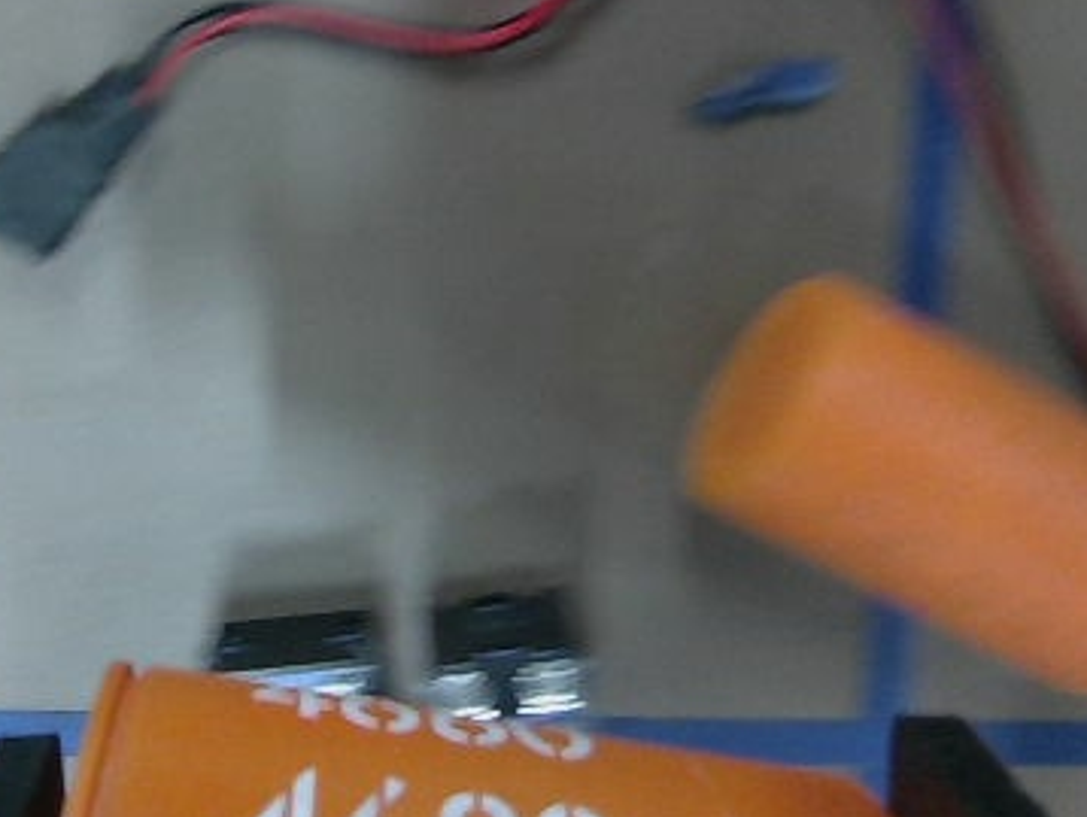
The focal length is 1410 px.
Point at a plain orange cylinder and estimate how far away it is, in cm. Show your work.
Position in the image: (863, 435)
Endpoints: (905, 606), (1023, 376)
Size in pixels = √((1023 − 905)² + (606 − 376)²) = 259 px
Real size ≈ 4.6 cm
Depth = focal length × real size / size in pixels = 1410 × 4.6 / 259 = 25.0 cm
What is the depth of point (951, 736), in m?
0.14
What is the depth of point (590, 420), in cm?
28.0
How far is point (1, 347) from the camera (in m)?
0.28
